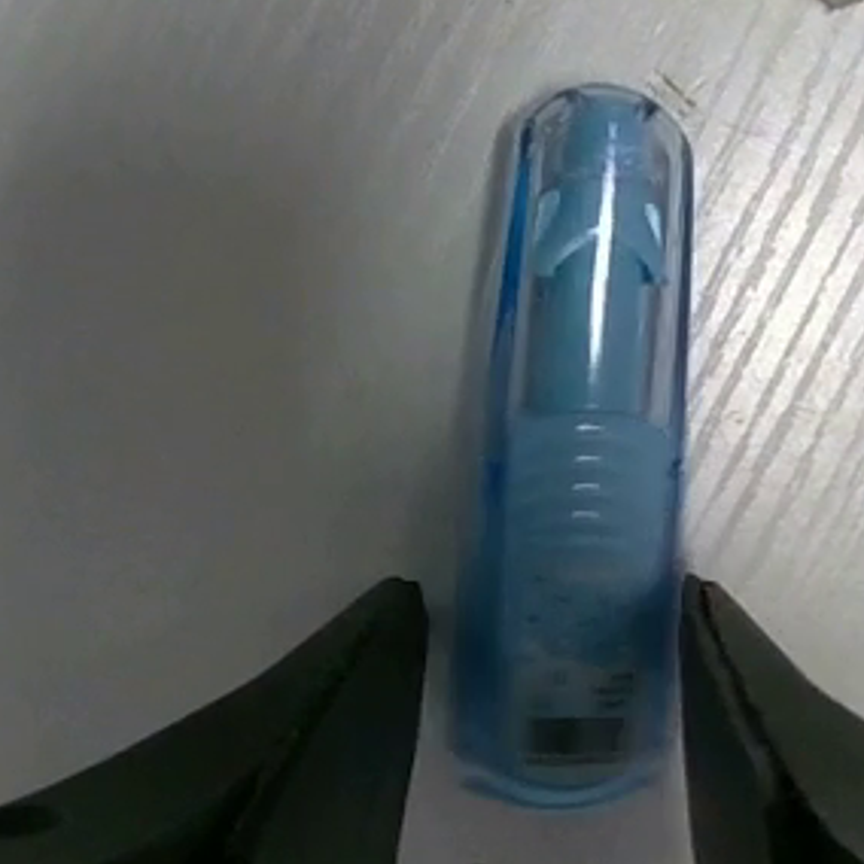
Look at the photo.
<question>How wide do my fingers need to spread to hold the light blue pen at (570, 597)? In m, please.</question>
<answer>0.024m</answer>
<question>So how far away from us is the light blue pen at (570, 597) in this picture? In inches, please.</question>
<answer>5.5in</answer>
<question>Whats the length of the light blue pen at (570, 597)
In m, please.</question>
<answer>0.086m</answer>
